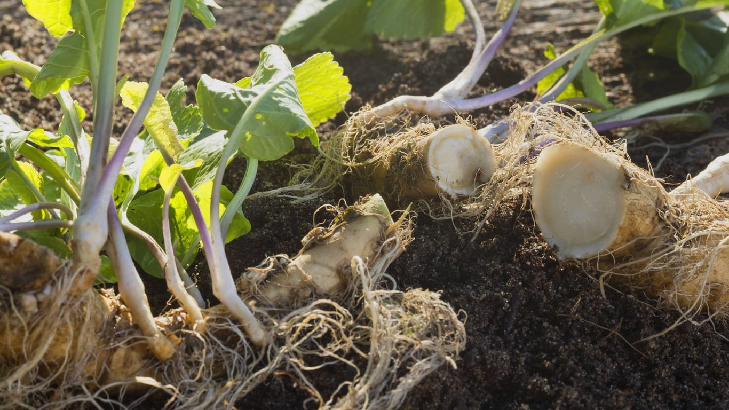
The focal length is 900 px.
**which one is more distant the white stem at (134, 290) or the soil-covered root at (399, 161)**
the soil-covered root

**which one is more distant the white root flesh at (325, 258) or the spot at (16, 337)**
the white root flesh at (325, 258)

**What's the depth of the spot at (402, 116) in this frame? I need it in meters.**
~0.645 m

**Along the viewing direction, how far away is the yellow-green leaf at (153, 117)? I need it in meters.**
~0.528 m

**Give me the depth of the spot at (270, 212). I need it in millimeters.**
~603 mm

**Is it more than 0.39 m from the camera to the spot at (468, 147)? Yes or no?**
yes

